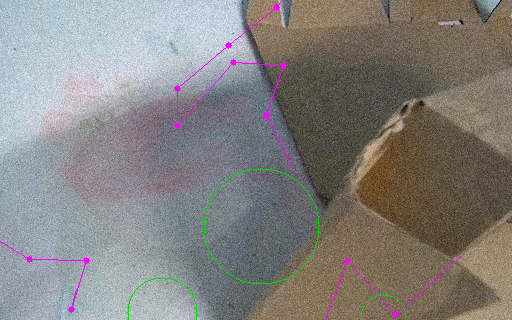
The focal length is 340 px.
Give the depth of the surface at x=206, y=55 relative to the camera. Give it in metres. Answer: About 0.335 m.
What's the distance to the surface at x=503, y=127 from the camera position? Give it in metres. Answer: About 0.137 m.
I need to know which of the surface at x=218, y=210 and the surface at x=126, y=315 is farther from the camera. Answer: The surface at x=218, y=210.
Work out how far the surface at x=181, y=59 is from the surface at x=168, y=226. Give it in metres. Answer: About 0.153 m.
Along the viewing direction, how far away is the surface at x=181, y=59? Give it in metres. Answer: About 0.320 m.
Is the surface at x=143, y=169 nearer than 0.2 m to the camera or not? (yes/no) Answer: No.
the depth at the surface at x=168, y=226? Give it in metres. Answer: About 0.239 m.
